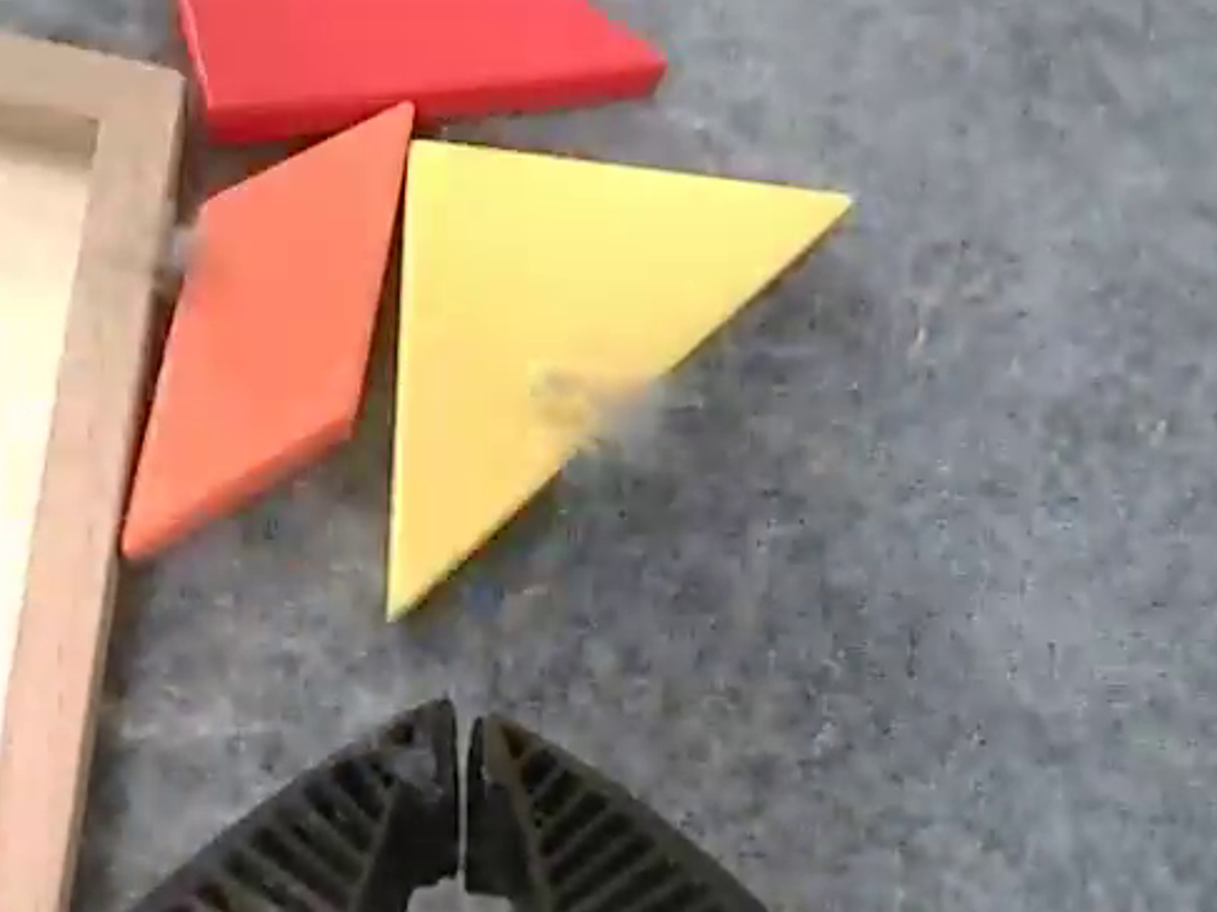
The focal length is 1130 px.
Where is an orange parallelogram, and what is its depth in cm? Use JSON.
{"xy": [266, 323], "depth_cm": 14.6}
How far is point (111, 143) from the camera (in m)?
0.145
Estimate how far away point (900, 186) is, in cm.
18.1
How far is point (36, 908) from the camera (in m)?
0.128
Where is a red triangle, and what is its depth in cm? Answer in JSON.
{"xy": [391, 36], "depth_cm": 16.2}
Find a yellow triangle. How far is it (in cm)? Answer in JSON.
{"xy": [528, 336], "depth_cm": 15.2}
